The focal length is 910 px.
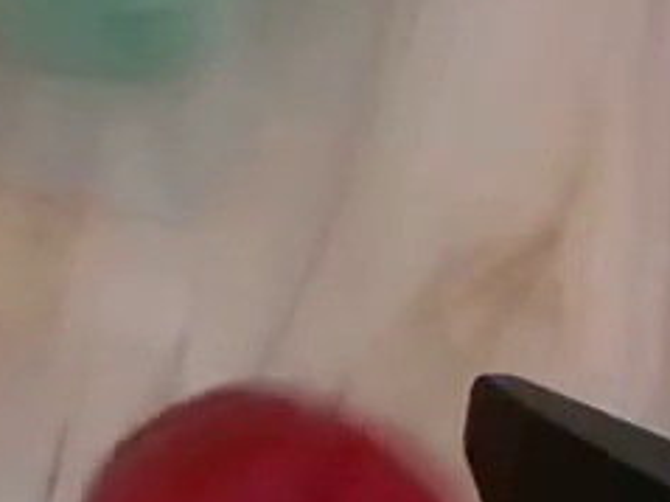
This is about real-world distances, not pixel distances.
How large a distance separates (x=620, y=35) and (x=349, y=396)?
104mm

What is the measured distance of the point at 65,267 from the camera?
19.4cm

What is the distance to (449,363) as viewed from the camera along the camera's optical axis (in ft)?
0.644

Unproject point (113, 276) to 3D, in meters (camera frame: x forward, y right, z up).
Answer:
(0.195, -0.048, -0.006)

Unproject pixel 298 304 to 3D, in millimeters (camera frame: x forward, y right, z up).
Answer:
(197, -8, -11)

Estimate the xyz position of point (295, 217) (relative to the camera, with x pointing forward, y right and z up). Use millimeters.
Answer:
(203, -9, 7)

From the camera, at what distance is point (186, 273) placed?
0.645ft

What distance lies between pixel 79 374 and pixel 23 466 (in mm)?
22

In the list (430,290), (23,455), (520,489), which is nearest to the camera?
(520,489)

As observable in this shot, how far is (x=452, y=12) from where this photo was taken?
223mm

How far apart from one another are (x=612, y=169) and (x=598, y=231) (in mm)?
15

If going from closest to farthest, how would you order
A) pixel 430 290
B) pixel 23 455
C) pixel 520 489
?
pixel 520 489, pixel 23 455, pixel 430 290

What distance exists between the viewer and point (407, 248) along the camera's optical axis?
0.203m

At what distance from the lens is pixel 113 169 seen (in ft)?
0.665

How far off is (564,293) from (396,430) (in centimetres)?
4.6

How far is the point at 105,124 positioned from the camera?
206 millimetres

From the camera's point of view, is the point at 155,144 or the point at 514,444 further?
the point at 155,144

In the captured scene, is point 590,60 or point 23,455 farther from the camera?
point 590,60

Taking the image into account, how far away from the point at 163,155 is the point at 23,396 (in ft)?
0.206

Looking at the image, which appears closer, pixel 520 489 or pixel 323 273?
pixel 520 489

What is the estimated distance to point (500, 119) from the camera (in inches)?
8.48

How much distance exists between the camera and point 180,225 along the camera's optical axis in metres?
0.200

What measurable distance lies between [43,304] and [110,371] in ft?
0.070
